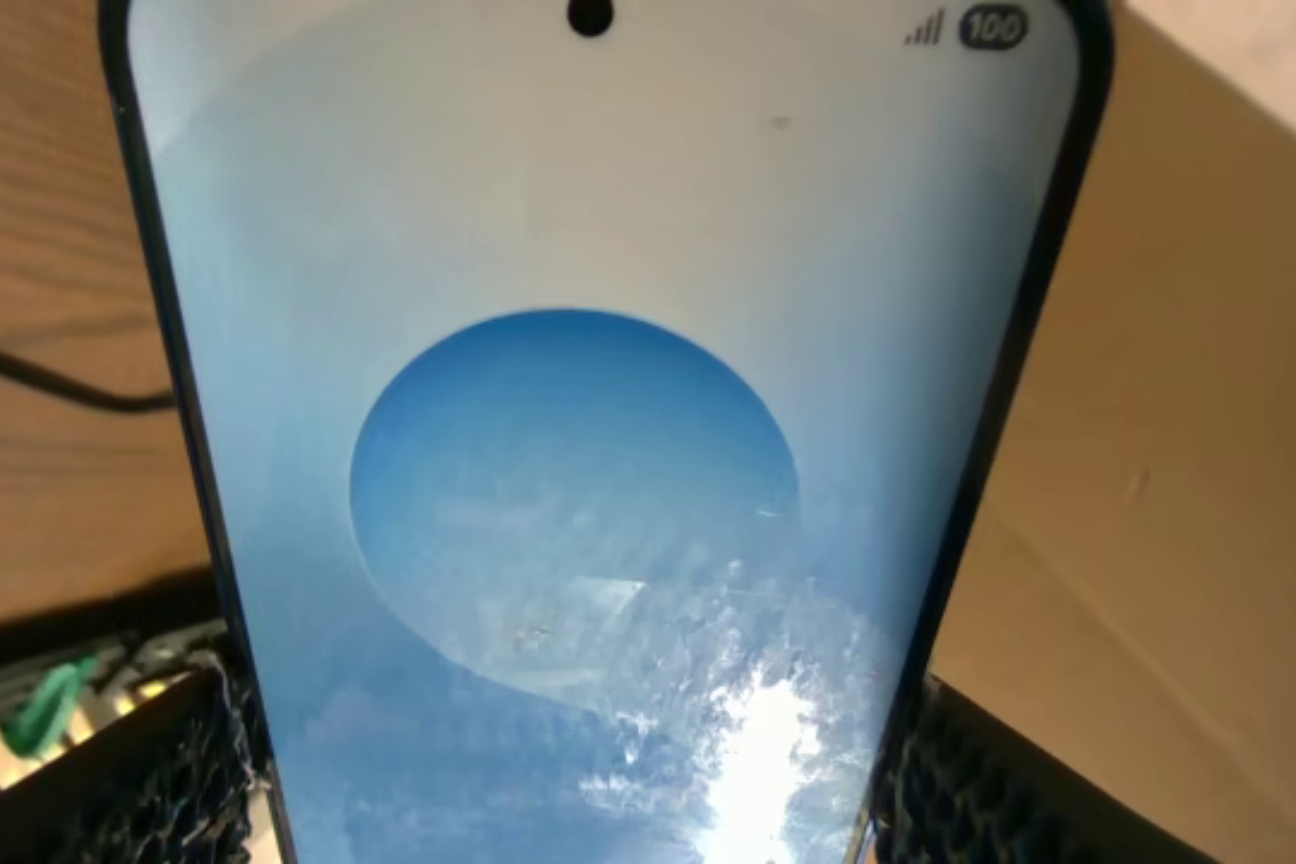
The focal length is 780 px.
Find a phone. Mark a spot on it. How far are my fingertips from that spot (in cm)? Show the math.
Where the fingertips would meet: pixel (572, 708), depth: about 9.5 cm
Phone: pixel (603, 255), depth: about 6.6 cm
Ahead = object depth - fingertip depth = 6.6 - 9.5 = -2.9 cm
Right of the fingertips: about 0.3 cm
Down from the fingertips: about -4.9 cm
Straight-line distance = sqrt(ahead^2 + right^2 + down^2) = sqrt((-2.9)^2 + 0.3^2 + (-4.9)^2) = 5.7 cm
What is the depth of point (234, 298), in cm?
6.9
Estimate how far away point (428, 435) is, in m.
0.074
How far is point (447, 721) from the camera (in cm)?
8.8
